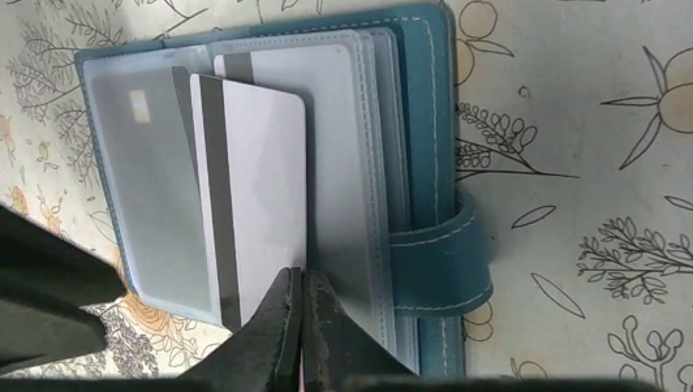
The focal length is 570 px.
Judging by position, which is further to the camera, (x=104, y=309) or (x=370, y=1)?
(x=104, y=309)

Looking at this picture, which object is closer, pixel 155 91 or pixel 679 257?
pixel 679 257

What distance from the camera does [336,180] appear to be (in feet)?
0.452

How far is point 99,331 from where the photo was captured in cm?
15.5

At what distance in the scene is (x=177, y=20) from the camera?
17.9 centimetres

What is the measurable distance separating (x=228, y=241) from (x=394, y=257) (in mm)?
66

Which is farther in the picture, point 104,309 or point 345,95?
point 104,309

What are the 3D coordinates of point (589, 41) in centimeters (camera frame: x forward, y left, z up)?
(11.0, -4.6, 2.9)

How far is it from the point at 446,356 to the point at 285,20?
9.8 centimetres

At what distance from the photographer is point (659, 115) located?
0.107m

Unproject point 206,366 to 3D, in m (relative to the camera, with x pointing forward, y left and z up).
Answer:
(0.081, 0.021, -0.025)

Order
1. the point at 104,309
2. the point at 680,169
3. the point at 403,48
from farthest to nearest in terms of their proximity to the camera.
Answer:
1. the point at 104,309
2. the point at 403,48
3. the point at 680,169

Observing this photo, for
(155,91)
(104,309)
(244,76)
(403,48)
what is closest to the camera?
(403,48)

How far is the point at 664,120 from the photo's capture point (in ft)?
0.350

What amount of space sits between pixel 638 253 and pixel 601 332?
2.1 centimetres

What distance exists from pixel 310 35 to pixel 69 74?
14.5 centimetres

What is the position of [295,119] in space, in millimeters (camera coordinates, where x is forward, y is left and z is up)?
(140, 13, 19)

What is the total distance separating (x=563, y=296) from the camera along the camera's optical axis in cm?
12.8

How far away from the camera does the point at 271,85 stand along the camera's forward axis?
14.5cm

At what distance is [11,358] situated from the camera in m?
0.156

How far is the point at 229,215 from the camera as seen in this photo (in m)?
0.172

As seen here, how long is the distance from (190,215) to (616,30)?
13.6cm
